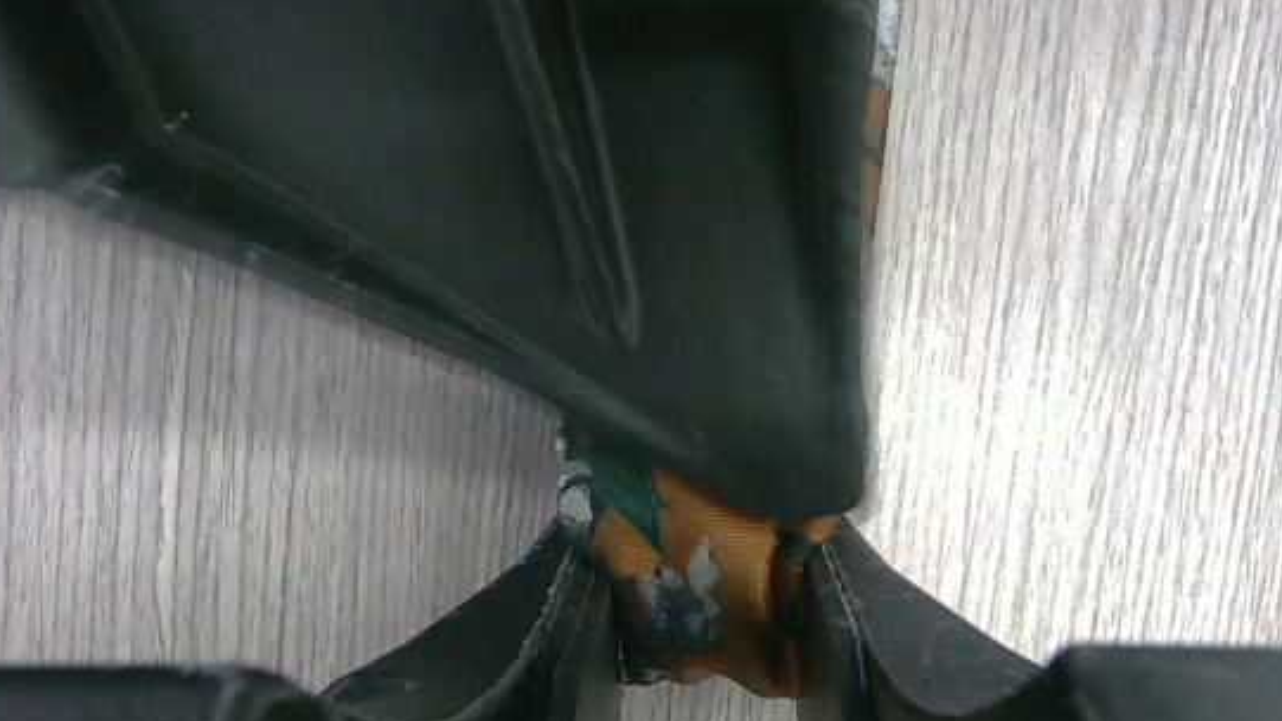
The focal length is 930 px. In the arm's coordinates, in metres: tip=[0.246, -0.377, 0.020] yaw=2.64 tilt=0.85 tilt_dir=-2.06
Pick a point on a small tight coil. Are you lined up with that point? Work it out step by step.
Small tight coil: at (693, 589)
Going straight down, the gripper lands at: (708, 512)
Gap right in the picture: about 0.000 m
Gap up in the picture: about -0.004 m
Picture right, in the arm's axes = (cos(yaw), sin(yaw)) = (cos(2.64), sin(2.64)) = (-0.877, 0.481)
Picture up, in the arm's axes = (-sin(yaw), cos(yaw)) = (-0.481, -0.877)
Move = gap right * picture right + gap up * picture up = 0.000 * (-0.877, 0.481) + (-0.004) * (-0.481, -0.877) = (0.002, 0.004) m
Goal = tip + move = (0.246, -0.377) + (0.002, 0.004) = (0.248, -0.373) m
Distance to move = sqrt(0.002^2 + 0.004^2) = 0.004 m
Lined up (within 0.02 m)? 0.004 < 0.02, so yes
